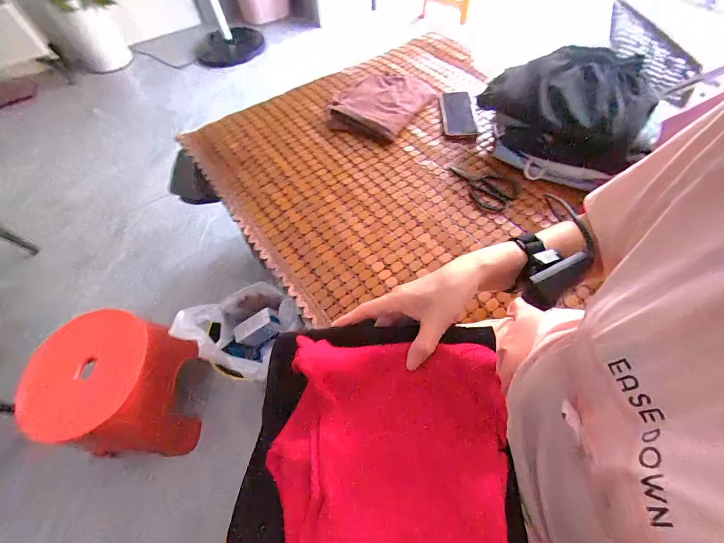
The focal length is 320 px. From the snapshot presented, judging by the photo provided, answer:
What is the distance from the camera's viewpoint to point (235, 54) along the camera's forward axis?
2.322 metres

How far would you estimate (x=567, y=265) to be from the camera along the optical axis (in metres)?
0.318

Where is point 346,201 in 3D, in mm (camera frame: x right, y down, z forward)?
(-32, -145, 669)

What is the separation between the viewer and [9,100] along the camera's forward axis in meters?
1.640

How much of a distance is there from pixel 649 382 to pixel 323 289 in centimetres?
44.4

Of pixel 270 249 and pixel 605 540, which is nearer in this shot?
pixel 605 540

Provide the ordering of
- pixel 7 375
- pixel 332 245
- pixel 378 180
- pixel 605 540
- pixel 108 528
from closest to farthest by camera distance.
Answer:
pixel 605 540 < pixel 332 245 < pixel 378 180 < pixel 108 528 < pixel 7 375

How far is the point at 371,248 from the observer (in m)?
0.607

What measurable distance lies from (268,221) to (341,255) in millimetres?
175

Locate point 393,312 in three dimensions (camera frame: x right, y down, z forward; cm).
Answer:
(3.2, 4.1, 32.8)

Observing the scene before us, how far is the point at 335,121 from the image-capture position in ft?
2.530

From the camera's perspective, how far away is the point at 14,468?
0.755 m

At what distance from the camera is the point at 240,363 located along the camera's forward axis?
0.687 metres

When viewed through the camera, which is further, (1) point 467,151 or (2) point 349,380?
(1) point 467,151

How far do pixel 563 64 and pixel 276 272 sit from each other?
0.672 metres

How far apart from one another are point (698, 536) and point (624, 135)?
0.699m

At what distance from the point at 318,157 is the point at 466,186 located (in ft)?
1.093

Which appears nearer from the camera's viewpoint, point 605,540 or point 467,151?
point 605,540

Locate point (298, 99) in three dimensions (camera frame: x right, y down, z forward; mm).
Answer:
(-163, -442, 832)

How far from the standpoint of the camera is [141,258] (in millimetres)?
1176

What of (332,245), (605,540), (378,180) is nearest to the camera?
(605,540)

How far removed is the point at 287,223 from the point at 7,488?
34.90 inches

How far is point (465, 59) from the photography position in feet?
2.948
